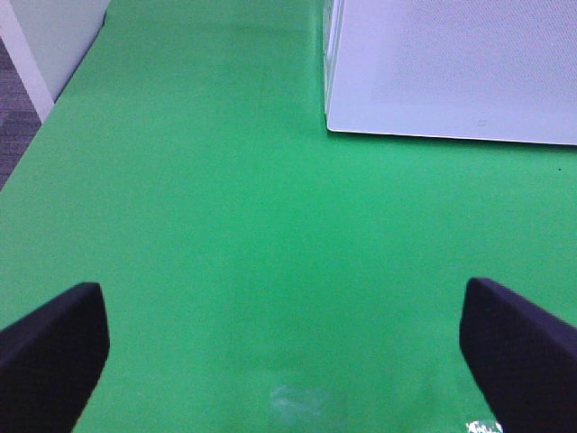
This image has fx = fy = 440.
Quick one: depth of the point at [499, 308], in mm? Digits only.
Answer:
103
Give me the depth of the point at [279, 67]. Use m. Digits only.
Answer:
0.643
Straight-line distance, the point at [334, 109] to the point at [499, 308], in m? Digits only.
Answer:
0.421
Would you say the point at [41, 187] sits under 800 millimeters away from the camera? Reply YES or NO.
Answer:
YES
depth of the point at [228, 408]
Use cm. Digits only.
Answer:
34.7
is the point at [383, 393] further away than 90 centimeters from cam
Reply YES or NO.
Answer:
NO
